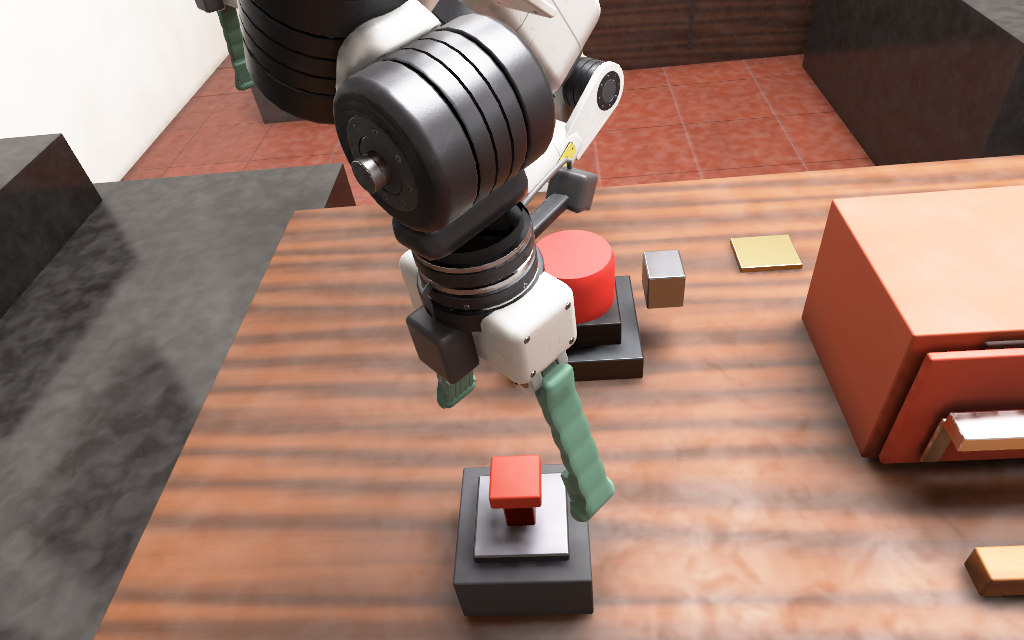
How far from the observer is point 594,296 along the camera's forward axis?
63.4cm

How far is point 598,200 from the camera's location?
913mm

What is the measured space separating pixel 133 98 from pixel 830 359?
316.8cm

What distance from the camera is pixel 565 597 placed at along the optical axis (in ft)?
1.591

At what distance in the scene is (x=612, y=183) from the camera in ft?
7.806

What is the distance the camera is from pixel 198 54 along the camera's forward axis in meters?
3.460

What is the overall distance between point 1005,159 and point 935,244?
482 millimetres

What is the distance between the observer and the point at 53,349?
53.75 inches

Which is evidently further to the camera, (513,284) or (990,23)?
(990,23)

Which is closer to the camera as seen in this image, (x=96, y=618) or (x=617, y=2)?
(x=96, y=618)

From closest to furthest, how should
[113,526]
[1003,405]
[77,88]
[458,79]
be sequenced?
[458,79] → [1003,405] → [113,526] → [77,88]

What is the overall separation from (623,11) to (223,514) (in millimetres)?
2848

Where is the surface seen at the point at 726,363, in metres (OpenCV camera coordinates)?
(0.218, 0.044, 0.674)

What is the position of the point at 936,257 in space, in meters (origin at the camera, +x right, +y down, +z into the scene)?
(0.342, -0.050, 0.535)

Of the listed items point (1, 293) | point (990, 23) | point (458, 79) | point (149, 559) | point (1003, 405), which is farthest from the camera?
point (990, 23)

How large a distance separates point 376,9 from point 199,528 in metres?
0.506

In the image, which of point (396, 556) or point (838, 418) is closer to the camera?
point (396, 556)

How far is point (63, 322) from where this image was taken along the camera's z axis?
4.686 feet

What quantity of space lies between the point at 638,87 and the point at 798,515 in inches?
105.46

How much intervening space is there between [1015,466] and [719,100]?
2.471 meters

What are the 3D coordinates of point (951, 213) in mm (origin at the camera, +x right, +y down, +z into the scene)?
(380, -92, 574)

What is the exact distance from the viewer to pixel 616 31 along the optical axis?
2951 mm

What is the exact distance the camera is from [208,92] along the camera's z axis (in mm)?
3400
